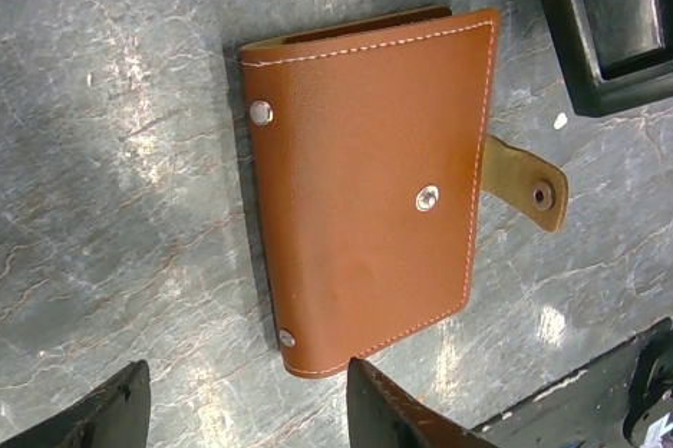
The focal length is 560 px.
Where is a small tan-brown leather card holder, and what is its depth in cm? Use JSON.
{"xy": [368, 111], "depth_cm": 15.5}
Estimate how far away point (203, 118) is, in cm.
15.2
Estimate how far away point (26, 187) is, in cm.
13.8
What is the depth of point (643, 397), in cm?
36.0
